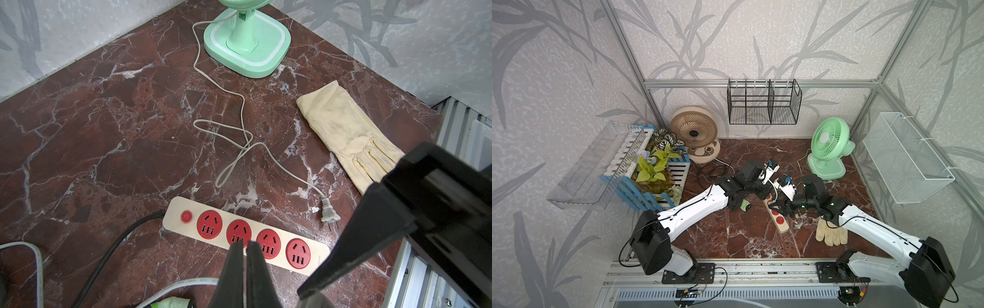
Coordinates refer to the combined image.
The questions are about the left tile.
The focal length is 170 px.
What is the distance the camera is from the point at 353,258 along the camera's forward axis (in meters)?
0.09

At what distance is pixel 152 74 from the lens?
1.235 feet

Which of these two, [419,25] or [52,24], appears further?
[419,25]

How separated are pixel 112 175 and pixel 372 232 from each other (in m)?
0.35

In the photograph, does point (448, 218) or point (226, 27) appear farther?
point (226, 27)

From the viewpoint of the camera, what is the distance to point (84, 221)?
0.861 feet

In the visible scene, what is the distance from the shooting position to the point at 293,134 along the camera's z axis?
36.0 centimetres

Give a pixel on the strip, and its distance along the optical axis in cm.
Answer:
(254,231), 25.6 cm

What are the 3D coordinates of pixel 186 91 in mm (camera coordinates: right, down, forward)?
(-125, -124, 370)

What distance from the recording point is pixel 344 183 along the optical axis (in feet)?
1.08

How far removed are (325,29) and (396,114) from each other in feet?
1.04

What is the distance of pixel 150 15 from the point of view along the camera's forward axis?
46.1 centimetres

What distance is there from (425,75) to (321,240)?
50.6 cm

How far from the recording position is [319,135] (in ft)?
1.16

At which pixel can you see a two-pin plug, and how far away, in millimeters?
(329,213), 287 millimeters

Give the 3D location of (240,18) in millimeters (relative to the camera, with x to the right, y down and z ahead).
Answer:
(-11, -260, 357)

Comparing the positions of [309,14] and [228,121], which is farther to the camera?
[309,14]

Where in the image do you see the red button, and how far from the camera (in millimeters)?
(186, 217), 251 millimeters

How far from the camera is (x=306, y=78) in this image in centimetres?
42.1

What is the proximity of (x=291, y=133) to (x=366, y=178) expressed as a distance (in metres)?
0.16
